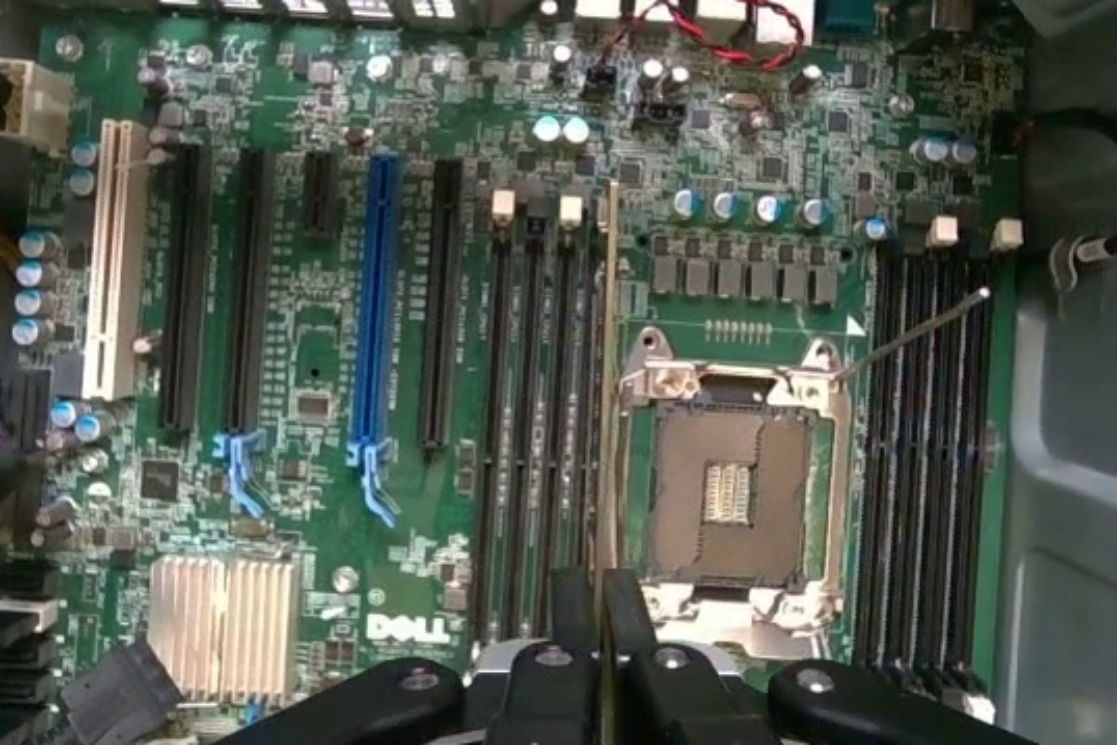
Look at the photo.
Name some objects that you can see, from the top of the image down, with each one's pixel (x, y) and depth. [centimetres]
- black memory slot: [256, 169], 25.7 cm
- black expansion slot: [189, 175], 25.5 cm
- black expansion slot: [322, 189], 25.8 cm
- white expansion slot: [121, 204], 24.9 cm
- black expansion slot: [447, 223], 25.8 cm
- black memory slot: [501, 256], 26.1 cm
- black memory slot: [918, 306], 26.2 cm
- black memory slot: [978, 322], 26.2 cm
- green motherboard: [426, 328], 26.2 cm
- blue expansion slot: [368, 434], 25.5 cm
- black memory slot: [557, 451], 26.2 cm
- black memory slot: [582, 501], 26.2 cm
- black memory slot: [937, 530], 26.1 cm
- black memory slot: [873, 569], 26.2 cm
- silver heatsink: [223, 629], 25.5 cm

